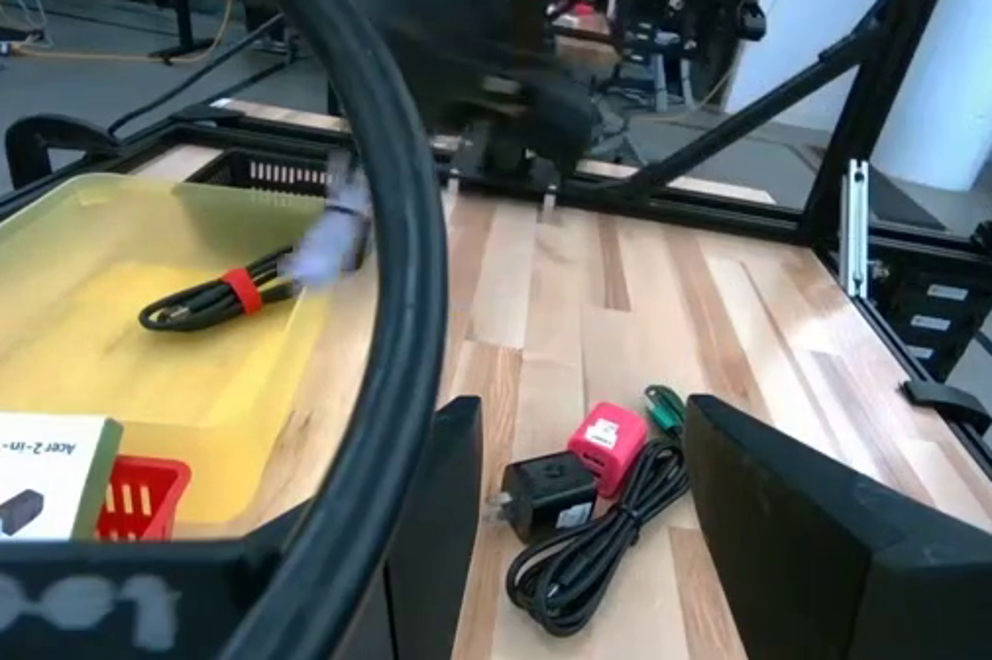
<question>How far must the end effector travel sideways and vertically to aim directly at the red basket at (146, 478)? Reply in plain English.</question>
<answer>Centering the claw on the red basket means moving it 163 millimeters left and 90 millimeters down.</answer>
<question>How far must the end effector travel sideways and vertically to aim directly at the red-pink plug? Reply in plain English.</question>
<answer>Centering the claw on the red-pink plug means moving it 31 millimeters right and 127 millimeters down.</answer>
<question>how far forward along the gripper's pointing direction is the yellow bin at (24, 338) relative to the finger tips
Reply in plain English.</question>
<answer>Along the tool axis, the yellow bin sits beyond the tool tip by 256 millimeters.</answer>
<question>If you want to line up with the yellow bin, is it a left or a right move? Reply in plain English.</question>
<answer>In the photo, the yellow bin is found to the left of the gripper.</answer>
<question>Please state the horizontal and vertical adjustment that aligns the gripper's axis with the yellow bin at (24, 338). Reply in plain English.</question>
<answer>To center the yellow bin at (24, 338) on the tool axis, the gripper moves 320 millimeters left and 89 millimeters down.</answer>
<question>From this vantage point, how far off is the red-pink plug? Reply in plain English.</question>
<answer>Relative to the camera, the red-pink plug sits at a depth of 347 millimeters.</answer>
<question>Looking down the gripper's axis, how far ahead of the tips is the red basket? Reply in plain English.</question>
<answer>Projected onto the approach axis, the distance from the fingertips to the red basket comes to 114 millimeters.</answer>
